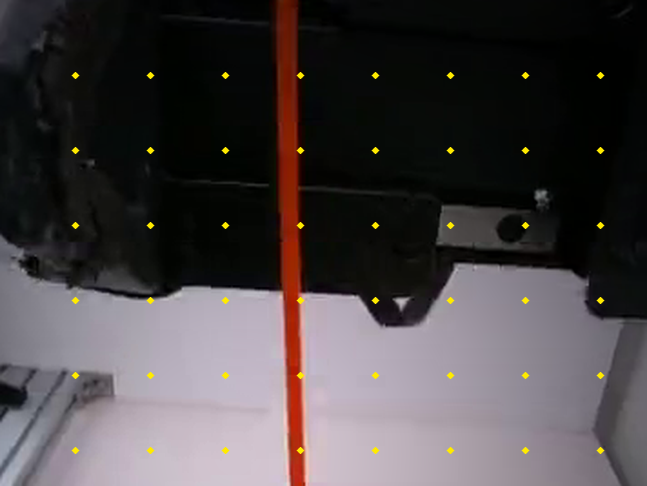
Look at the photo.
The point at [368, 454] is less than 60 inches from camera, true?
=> Yep.
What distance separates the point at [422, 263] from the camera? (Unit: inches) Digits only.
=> 5.3
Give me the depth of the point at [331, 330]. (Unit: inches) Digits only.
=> 33.6
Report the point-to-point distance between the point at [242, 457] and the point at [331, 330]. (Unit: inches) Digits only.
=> 7.2
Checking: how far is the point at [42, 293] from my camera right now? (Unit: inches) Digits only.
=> 33.3
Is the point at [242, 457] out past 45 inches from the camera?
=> Nope.
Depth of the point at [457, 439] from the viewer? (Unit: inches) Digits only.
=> 34.4
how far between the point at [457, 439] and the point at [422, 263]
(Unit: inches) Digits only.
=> 31.1
